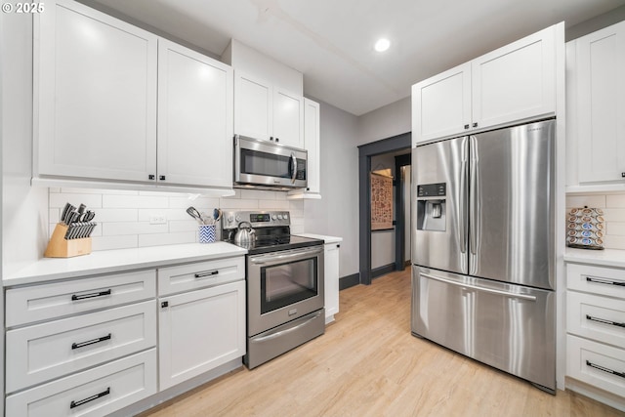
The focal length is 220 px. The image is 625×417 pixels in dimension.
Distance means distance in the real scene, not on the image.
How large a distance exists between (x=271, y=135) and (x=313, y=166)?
0.63 metres

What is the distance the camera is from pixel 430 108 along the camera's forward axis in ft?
6.96

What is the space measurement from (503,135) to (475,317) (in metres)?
1.46

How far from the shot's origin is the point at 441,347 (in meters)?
2.08

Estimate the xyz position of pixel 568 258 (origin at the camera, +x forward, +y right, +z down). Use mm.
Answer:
(1510, 1728, 336)

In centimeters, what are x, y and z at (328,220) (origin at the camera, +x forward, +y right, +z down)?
(335, 24, 18)

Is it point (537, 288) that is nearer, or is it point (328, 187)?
point (537, 288)

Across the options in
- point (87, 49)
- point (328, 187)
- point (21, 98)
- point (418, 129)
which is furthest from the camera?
point (328, 187)

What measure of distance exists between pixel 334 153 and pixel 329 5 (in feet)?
6.18

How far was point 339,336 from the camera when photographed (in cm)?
225

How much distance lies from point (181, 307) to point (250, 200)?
1.26 metres

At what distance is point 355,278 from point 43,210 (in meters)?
3.53

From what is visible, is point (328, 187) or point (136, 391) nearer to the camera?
point (136, 391)

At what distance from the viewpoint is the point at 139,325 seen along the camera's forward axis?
1.33m

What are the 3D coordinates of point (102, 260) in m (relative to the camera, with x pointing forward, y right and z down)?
(1.36, -1.28, 0.31)

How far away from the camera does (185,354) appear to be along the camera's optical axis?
149 cm

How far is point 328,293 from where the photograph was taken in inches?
95.9

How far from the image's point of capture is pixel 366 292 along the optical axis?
3.42 metres

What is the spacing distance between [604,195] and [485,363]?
64.7 inches

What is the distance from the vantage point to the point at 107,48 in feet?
4.78

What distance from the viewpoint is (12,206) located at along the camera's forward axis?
1097 millimetres

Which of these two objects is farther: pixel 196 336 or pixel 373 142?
pixel 373 142

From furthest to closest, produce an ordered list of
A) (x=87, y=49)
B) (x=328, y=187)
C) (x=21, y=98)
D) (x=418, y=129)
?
(x=328, y=187), (x=418, y=129), (x=87, y=49), (x=21, y=98)
